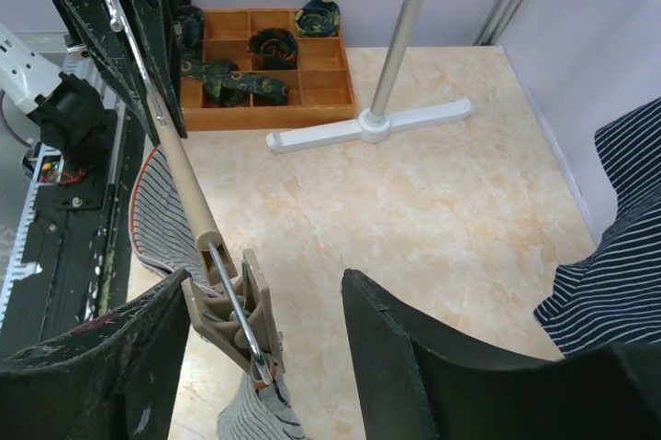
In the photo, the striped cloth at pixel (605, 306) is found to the right of the gripper.
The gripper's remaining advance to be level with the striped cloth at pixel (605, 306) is 6.9 cm.
